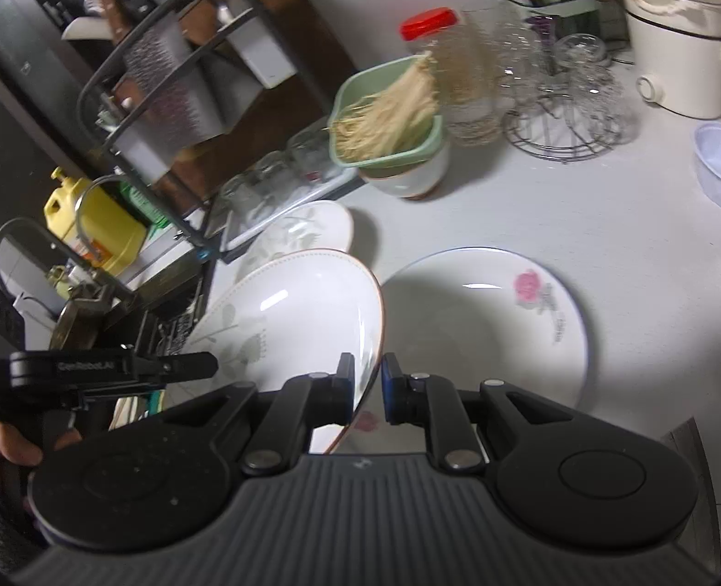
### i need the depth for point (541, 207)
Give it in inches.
12.2 inches

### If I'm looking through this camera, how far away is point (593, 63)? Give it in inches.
8.9 inches

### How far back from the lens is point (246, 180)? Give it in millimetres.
517 millimetres

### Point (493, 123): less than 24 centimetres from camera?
No

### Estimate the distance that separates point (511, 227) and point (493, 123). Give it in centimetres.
17.4 centimetres

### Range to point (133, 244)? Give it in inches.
28.9 inches

